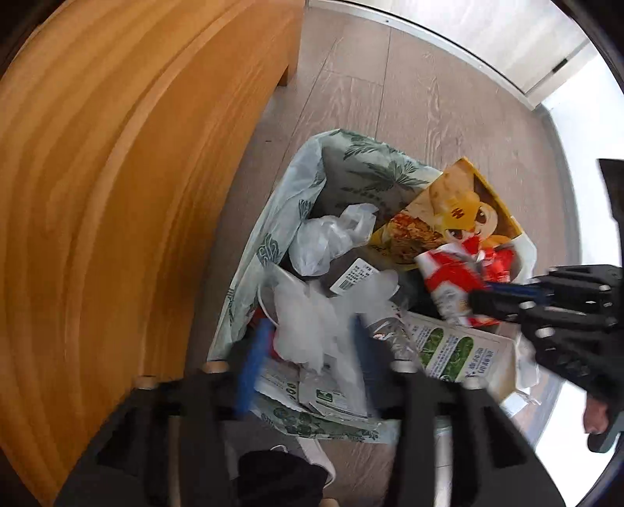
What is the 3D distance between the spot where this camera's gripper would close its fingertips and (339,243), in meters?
0.074

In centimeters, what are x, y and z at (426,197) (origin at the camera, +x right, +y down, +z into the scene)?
(8.9, -4.9, 16.2)

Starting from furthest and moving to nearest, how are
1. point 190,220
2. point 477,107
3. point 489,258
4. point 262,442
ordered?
point 477,107
point 262,442
point 190,220
point 489,258

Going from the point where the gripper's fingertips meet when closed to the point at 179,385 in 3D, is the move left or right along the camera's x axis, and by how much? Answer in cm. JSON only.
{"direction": "left", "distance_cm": 4.7}

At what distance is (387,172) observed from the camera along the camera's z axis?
16.3cm

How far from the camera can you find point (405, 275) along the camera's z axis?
0.238 m

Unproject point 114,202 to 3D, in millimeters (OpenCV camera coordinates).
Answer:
(-99, -30, 89)

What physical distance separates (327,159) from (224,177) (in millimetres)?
144

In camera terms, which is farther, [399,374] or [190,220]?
[190,220]

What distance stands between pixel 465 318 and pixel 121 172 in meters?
0.230

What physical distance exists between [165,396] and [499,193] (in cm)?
61.7

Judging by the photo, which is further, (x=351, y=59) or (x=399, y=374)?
(x=351, y=59)

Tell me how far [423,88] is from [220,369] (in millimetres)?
642

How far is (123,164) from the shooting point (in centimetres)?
8.6

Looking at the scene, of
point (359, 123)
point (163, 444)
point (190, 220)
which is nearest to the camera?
point (163, 444)

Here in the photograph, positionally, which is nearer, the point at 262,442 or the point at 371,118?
the point at 262,442

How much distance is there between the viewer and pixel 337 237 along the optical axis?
0.179 meters

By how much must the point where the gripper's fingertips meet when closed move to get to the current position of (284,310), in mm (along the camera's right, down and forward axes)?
(-17, -1, 37)

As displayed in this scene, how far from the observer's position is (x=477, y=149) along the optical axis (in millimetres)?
406

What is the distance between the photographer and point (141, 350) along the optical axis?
0.145 metres

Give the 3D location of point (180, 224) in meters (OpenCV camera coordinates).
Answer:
(-0.106, -0.031, 0.177)

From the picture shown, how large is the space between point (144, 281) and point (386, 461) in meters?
0.476

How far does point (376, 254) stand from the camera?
226 millimetres

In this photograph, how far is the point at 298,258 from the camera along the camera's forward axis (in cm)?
18.2

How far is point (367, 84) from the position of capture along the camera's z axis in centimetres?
39.7

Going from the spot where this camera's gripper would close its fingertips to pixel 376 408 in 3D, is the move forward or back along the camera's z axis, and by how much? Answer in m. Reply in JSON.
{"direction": "back", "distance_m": 0.067}

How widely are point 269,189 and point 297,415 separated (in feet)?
1.007
